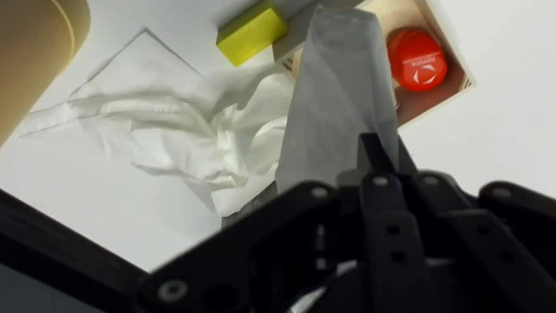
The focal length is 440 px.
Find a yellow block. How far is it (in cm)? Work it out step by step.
Position in the image: (257, 28)
Edges: (222, 52), (280, 13)
Span in pixels = √((280 - 222)² + (52 - 13)²) = 70 px
Physical span ≈ 6.2 cm
Distance from the camera = focal length × physical span / span in pixels = 440 × 6.2 / 70 = 39.0 cm
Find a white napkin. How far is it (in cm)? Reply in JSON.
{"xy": [198, 134], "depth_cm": 39.8}
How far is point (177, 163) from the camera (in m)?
0.408
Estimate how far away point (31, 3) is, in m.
0.308
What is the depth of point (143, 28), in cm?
39.8
